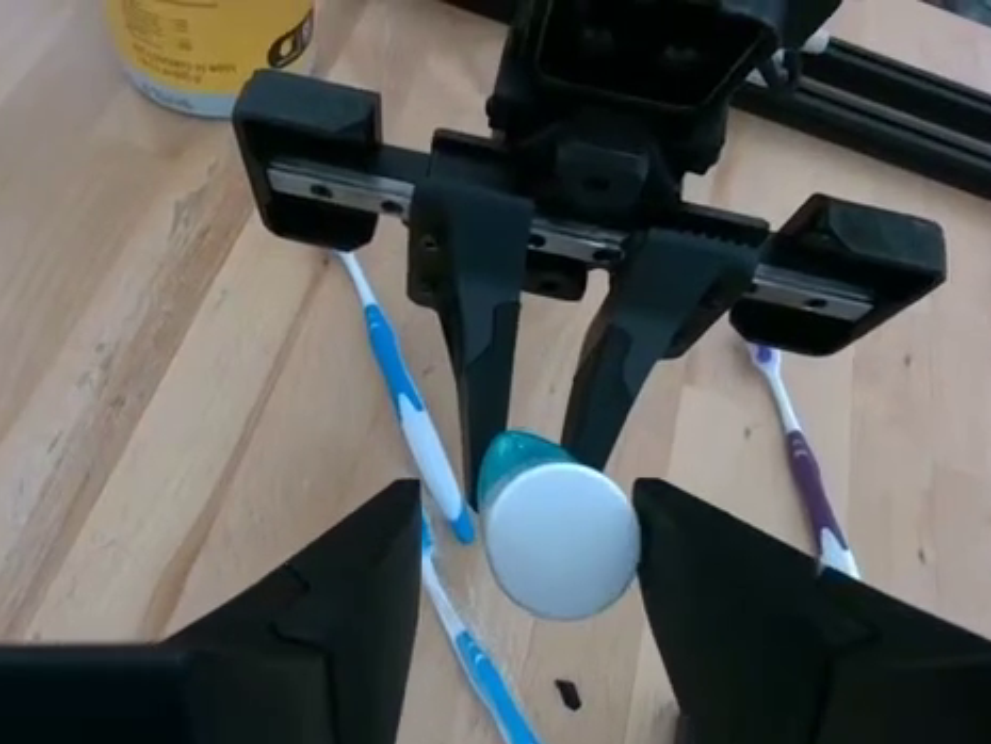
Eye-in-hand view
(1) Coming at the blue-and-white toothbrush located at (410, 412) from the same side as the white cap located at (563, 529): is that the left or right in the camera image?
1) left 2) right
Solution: 2)
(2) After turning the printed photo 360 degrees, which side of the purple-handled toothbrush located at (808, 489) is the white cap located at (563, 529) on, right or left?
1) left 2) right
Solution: 1)
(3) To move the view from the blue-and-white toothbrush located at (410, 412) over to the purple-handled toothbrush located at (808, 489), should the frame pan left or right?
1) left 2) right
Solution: 2)
